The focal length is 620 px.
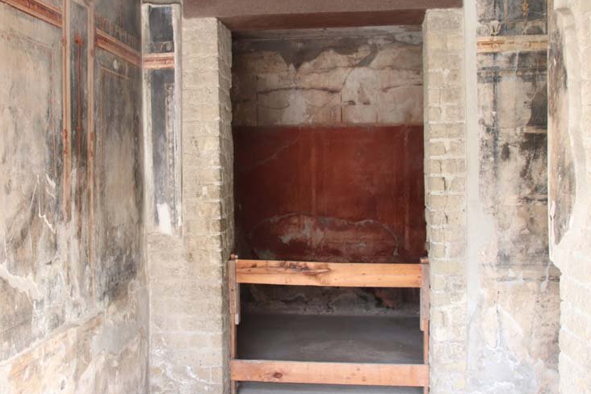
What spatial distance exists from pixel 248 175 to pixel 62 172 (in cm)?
332

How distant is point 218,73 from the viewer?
3.88 meters

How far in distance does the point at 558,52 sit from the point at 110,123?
220cm

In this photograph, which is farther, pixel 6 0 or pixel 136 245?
pixel 136 245

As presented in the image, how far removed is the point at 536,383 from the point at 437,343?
1.99 feet

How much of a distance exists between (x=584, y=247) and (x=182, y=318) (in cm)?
253

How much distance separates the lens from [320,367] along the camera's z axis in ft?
13.5

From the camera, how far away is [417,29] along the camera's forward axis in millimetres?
5710

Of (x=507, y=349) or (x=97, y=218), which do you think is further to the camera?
(x=507, y=349)

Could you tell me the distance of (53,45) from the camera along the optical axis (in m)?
2.70

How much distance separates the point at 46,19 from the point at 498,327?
3.00 meters

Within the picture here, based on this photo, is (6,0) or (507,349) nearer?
(6,0)

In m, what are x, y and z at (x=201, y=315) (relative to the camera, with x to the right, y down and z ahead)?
(-0.60, 0.75, 3.96)

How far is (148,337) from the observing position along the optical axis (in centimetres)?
396

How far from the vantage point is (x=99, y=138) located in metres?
3.20

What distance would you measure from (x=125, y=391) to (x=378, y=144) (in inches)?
133

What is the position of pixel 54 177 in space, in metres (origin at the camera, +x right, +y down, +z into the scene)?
(-1.07, -0.09, 2.71)

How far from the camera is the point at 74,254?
2.90 metres

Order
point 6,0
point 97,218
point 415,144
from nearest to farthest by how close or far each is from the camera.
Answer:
point 6,0 → point 97,218 → point 415,144

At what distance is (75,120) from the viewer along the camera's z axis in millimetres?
2912

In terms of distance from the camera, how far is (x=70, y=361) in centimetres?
288

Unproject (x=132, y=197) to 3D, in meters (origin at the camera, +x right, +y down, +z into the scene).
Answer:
(-0.97, 0.00, 3.68)

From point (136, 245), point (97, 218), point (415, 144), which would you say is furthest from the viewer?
point (415, 144)
